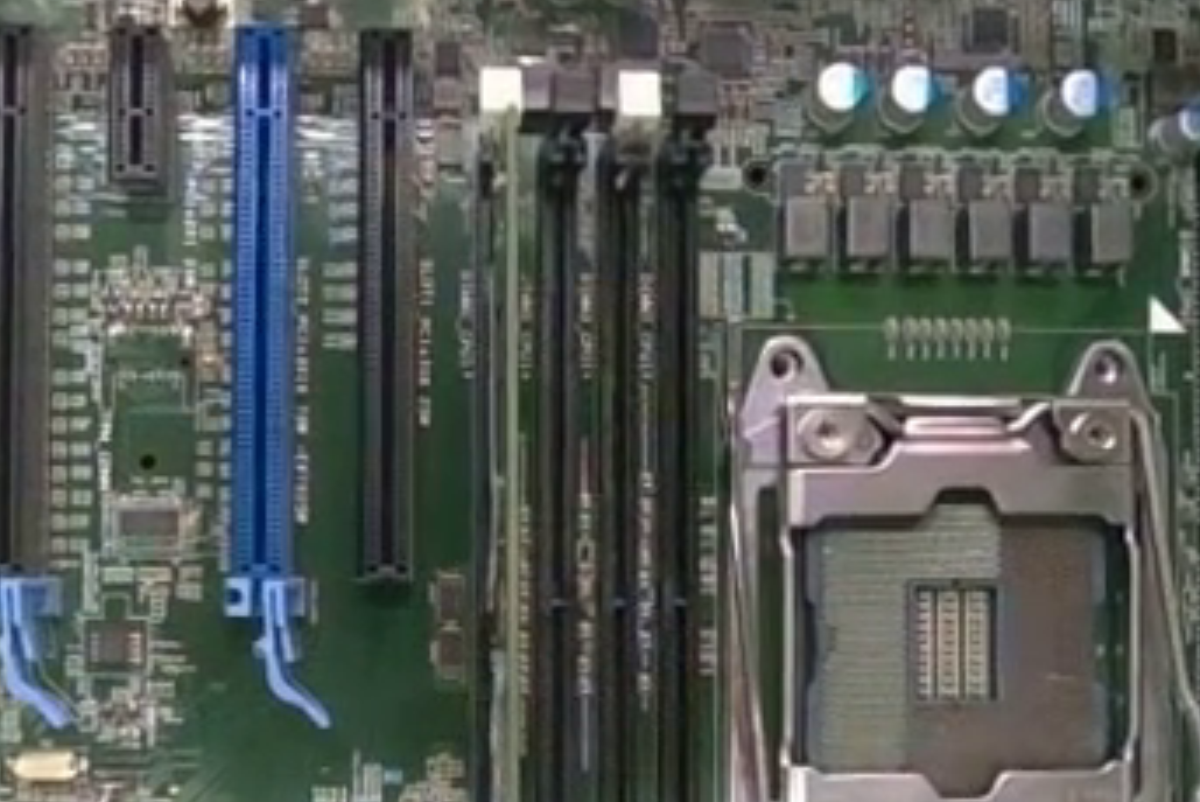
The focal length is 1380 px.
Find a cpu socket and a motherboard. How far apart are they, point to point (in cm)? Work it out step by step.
Cpu socket: at (963, 716), depth: about 23.3 cm
Motherboard: at (606, 401), depth: about 23.3 cm
Offset across the image: about 8.1 cm
Depth offset = 23.3 - 23.3 = 0.0 cm
Total distance = sqrt(offset across the image^2 + depth offset^2) = sqrt(8.1^2 + 0.0^2) = 8.1 cm
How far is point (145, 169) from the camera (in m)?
0.226
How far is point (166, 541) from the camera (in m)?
0.232
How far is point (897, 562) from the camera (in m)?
0.233
